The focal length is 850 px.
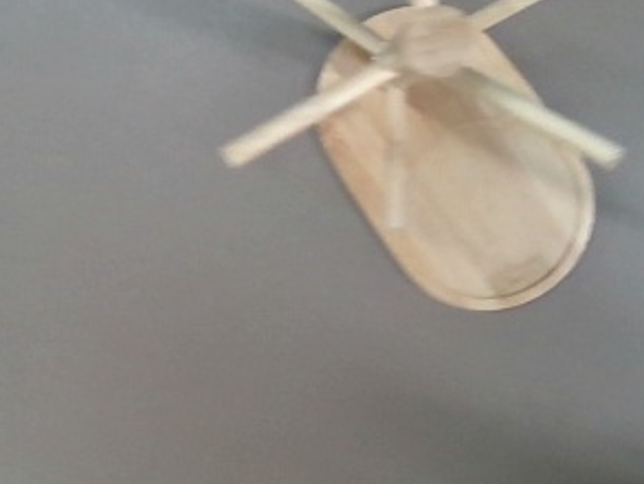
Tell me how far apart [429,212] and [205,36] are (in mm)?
193

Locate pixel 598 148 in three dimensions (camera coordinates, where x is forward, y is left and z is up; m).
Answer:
(0.334, -0.105, 0.035)

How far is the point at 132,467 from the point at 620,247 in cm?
38.4

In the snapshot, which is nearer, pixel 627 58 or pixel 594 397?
pixel 627 58

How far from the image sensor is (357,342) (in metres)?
0.61

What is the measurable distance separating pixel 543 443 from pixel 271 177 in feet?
0.90

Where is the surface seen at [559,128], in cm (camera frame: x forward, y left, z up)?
(33.9, -9.1, 4.4)

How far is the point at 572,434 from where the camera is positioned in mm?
620

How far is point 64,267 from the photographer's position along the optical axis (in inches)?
23.73

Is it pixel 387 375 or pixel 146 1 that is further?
pixel 387 375

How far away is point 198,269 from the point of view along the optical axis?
1.977ft

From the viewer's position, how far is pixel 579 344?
609 millimetres

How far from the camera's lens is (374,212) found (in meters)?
0.59

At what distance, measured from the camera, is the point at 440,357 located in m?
0.61

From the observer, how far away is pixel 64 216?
1.959ft

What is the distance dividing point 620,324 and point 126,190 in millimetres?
358

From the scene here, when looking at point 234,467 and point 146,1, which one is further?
point 234,467

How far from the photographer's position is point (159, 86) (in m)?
0.58

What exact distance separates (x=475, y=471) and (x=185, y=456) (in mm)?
213

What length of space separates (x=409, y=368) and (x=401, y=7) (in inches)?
9.77

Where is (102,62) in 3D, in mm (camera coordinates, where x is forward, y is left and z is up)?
(580, 152, 123)
